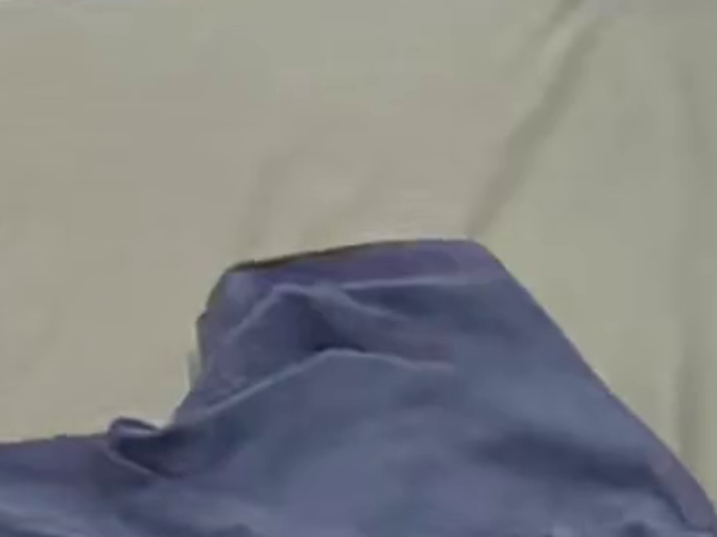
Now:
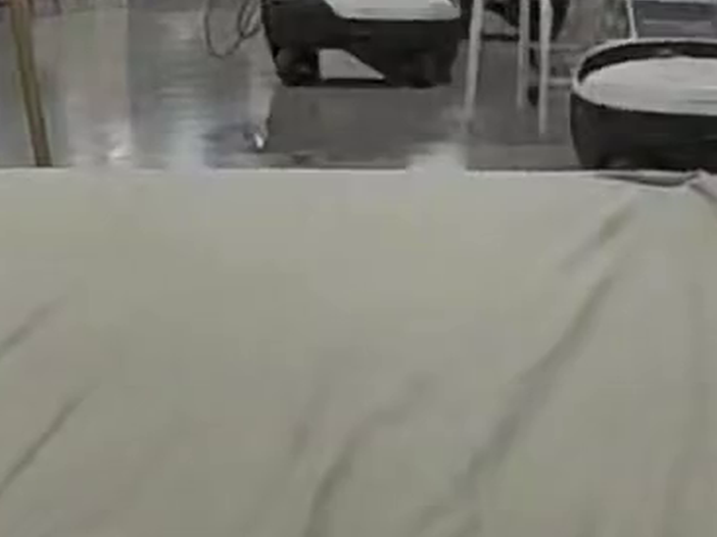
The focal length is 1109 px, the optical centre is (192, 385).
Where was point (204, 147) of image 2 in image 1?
out of view
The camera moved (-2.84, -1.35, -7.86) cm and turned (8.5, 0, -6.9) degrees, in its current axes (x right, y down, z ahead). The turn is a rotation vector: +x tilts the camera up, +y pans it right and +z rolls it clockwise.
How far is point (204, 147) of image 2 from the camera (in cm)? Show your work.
Same point in image 1: out of view, so can't triangulate
Estimated depth ≈ 333.3 cm
